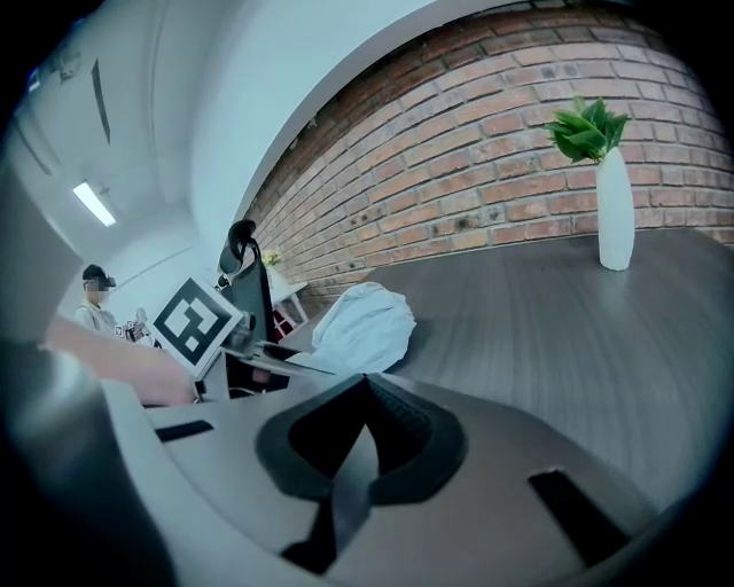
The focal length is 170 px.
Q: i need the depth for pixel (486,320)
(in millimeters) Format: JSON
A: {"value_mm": 231}
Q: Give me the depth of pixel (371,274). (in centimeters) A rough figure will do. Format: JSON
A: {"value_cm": 69}
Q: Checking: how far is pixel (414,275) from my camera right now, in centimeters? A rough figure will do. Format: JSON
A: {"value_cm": 51}
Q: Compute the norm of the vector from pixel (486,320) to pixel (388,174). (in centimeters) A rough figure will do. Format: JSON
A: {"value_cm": 54}
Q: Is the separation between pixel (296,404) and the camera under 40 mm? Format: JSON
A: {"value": false}
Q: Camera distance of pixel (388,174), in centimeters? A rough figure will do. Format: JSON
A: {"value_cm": 53}
